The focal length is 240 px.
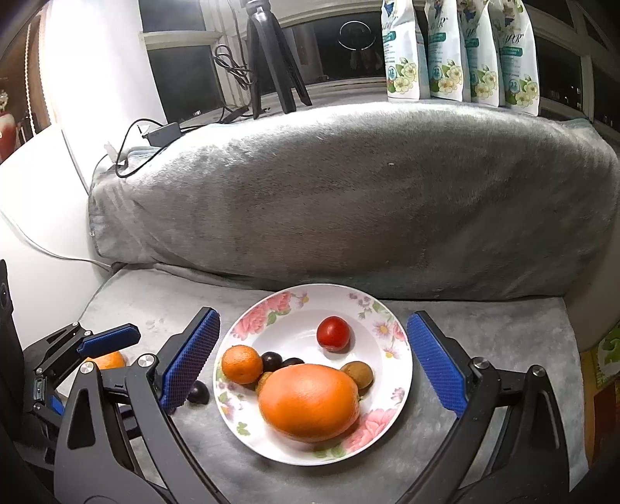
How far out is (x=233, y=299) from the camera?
0.980ft

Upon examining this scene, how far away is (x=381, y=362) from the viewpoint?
183 millimetres

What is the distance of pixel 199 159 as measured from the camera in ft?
0.669

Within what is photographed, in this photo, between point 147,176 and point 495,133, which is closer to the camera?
point 495,133

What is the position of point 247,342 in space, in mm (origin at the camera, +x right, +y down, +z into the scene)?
(-65, 101, 224)

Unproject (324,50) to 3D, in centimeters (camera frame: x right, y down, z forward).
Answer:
(5.0, -76.2, 71.0)

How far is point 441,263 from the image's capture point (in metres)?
0.203

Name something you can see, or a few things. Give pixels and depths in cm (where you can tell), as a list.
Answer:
- big grapefruit [310,403]: 12.9 cm
- brown kiwi-like fruit [359,374]: 17.1 cm
- orange fruit [109,361]
- red plum [333,333]: 20.4 cm
- small orange [241,365]: 17.6 cm
- plate [395,372]: 16.5 cm

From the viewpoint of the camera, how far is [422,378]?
173 millimetres

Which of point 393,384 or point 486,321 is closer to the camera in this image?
point 393,384

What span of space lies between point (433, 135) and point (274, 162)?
0.405ft

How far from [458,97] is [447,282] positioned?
0.806 ft

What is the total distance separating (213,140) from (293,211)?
10.8 centimetres

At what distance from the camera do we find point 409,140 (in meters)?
0.147

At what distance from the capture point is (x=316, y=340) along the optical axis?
8.88 inches

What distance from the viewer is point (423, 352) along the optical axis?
9.0 cm

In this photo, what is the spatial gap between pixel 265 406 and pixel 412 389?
0.414ft

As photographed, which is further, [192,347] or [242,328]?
[242,328]
